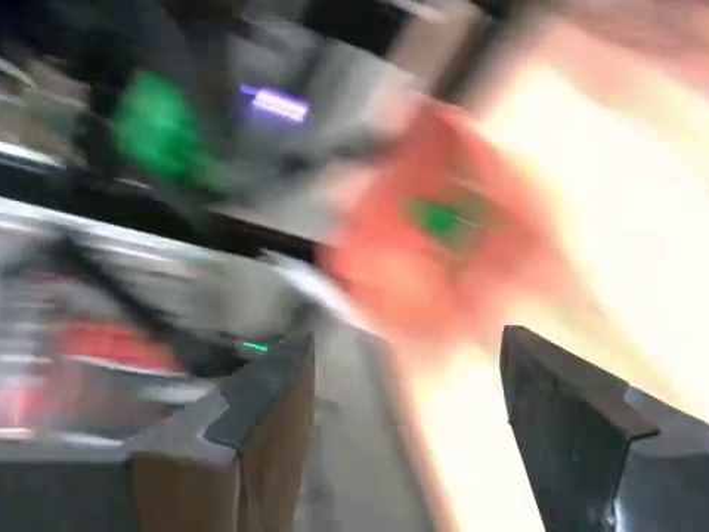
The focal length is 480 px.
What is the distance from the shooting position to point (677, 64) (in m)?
0.33

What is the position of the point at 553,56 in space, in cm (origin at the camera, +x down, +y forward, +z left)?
(-18.9, 43.2, -18.0)

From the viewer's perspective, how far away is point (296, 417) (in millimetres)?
89

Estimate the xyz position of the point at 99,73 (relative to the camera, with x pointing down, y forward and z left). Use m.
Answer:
(-0.086, 0.213, 0.114)

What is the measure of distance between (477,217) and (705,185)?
0.19 meters

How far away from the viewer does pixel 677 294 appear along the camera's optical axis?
0.30 metres

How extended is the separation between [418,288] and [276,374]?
445 mm

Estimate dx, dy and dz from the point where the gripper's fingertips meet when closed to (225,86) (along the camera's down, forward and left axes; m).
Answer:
(-0.088, 0.073, 0.060)

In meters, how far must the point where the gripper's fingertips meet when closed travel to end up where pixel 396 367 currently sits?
0.43

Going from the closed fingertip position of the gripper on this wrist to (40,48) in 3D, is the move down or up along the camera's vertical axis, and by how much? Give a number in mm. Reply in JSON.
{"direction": "up", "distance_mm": 112}

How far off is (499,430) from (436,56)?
437 millimetres

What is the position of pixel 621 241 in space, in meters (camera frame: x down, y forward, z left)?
(-0.017, 0.337, -0.189)

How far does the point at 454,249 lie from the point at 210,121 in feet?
1.14

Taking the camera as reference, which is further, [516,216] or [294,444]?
[516,216]

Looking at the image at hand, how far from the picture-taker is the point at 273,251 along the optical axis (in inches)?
22.82

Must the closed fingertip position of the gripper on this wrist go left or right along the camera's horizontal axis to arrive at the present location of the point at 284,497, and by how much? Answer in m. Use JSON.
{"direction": "left", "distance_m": 0.023}

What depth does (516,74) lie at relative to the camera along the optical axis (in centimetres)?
46.8

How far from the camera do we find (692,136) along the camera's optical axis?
31.1cm

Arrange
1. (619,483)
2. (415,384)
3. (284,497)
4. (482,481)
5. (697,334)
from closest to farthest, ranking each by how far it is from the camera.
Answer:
1. (619,483)
2. (284,497)
3. (697,334)
4. (482,481)
5. (415,384)

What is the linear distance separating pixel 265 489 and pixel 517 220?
0.39 meters

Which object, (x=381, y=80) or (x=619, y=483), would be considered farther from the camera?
(x=381, y=80)

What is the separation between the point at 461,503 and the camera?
0.40m

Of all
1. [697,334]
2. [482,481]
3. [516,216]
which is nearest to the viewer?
[697,334]

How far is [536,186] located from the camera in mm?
413

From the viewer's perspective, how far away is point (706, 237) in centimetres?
28.9

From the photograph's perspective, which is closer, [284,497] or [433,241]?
[284,497]

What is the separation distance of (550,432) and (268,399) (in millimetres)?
48
